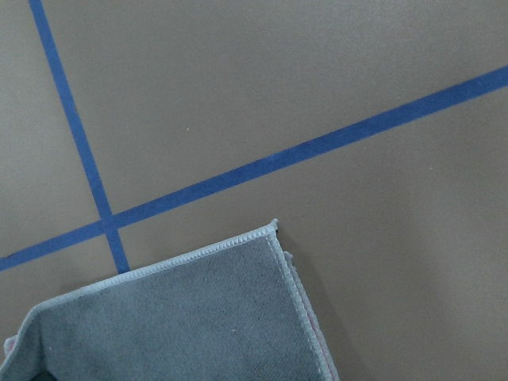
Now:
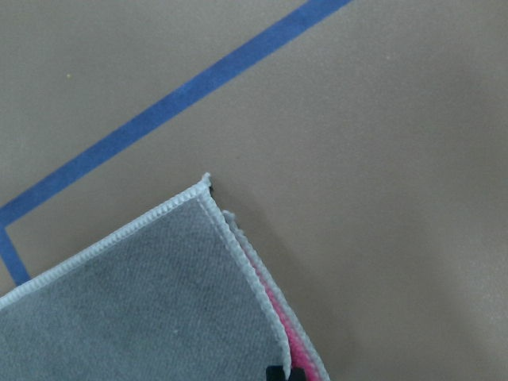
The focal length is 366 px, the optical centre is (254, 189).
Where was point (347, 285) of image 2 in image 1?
[367, 326]
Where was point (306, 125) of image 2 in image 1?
[359, 203]
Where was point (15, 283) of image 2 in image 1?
[117, 271]
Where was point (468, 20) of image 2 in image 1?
[496, 153]
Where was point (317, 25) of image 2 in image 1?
[382, 132]
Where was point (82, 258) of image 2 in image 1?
[172, 263]
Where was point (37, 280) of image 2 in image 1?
[136, 272]
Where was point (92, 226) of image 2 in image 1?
[184, 242]
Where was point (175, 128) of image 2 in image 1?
[261, 185]
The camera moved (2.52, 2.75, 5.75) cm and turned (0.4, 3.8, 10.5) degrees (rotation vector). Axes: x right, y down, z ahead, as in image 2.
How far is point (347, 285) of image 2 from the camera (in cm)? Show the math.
In image 1: (367, 326)
Lens distortion: small
Without the rotation = (367, 326) rotated by (-0.4, -3.8, -10.5) degrees = (364, 306)
Shift in y = 306 - 285 = 21 px
Pixels from centre = 306 - 189 = 117 px
Depth = (focal length × move down - pixels from centre × move ahead) / shift = (366 × 2.75 - 117 × 5.75) / 21 = (1006.5 - 672.75) / 21 = 333.75 / 21 = 15.9 cm
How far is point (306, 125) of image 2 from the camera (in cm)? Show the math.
In image 1: (359, 203)
Lens distortion: small
Without the rotation = (359, 203) rotated by (-0.4, -3.8, -10.5) degrees = (334, 188)
Shift in y = 188 - 125 = 63 px
Pixels from centre = 188 - 189 = -1 px
Depth = (focal length × move down - pixels from centre × move ahead) / shift = (366 × 2.75 - (-1) × 5.75) / 63 = (1006.5 - (-5.75)) / 63 = 1012.25 / 63 = 16.1 cm
